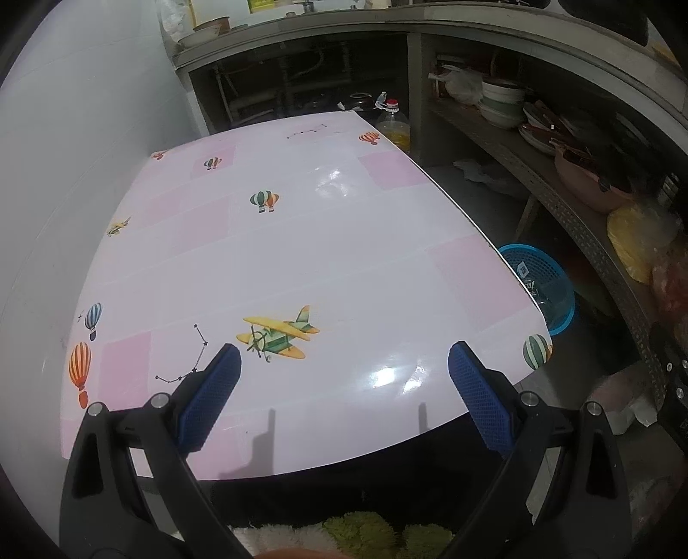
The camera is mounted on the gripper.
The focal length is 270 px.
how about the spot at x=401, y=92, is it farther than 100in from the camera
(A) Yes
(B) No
B

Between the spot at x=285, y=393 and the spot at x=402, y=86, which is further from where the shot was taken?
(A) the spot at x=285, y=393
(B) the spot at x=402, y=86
B

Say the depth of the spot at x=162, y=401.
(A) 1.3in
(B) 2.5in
B

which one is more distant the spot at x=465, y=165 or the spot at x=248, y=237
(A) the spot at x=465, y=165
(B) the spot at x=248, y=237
A

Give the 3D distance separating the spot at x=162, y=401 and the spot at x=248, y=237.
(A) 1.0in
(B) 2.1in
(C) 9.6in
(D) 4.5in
C

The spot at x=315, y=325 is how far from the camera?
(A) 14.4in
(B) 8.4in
B

